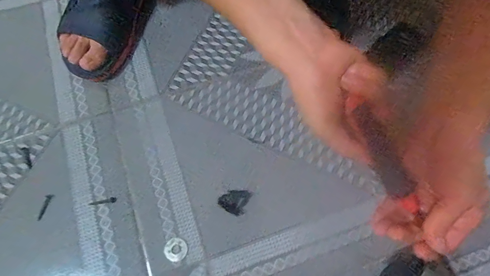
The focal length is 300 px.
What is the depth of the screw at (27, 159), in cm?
40.2
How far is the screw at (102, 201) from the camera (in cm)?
38.4
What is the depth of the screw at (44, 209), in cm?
38.1
